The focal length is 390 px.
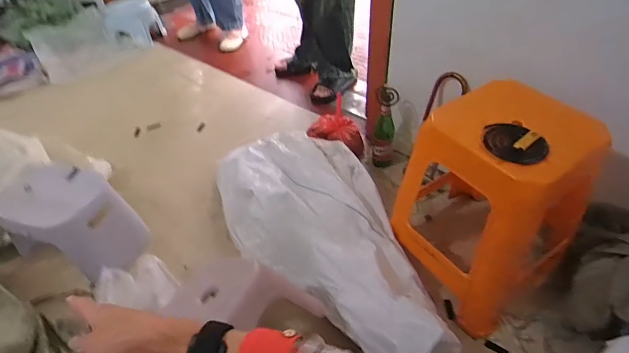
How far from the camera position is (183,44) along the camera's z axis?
2437 mm

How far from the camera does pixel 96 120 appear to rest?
1.829 metres

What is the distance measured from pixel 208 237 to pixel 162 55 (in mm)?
1431

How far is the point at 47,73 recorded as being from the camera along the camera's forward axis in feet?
6.795

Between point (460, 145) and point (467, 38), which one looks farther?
point (467, 38)

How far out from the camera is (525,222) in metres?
0.820

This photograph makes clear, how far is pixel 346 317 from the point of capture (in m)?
0.900

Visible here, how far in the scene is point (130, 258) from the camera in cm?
114.2

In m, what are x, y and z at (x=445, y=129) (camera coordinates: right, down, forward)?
(0.274, -0.098, 0.818)

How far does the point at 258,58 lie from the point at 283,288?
5.354 feet

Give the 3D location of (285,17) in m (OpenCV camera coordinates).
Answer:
(-0.192, -1.078, 2.674)

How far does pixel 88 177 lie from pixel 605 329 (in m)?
1.439

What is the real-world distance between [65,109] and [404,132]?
1.633m

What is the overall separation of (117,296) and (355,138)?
3.076ft

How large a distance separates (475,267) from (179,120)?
4.384ft

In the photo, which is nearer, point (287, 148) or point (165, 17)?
point (287, 148)

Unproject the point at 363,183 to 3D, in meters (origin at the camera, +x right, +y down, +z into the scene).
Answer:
(0.151, 0.021, 1.209)

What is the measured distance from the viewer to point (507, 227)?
2.773 feet

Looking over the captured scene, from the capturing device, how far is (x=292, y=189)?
1.145m

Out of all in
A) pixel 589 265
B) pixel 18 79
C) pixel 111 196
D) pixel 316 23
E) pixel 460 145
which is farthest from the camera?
pixel 18 79

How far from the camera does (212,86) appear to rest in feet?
6.104

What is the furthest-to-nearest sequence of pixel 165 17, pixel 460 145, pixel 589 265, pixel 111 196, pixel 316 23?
pixel 165 17 > pixel 316 23 > pixel 111 196 > pixel 589 265 > pixel 460 145
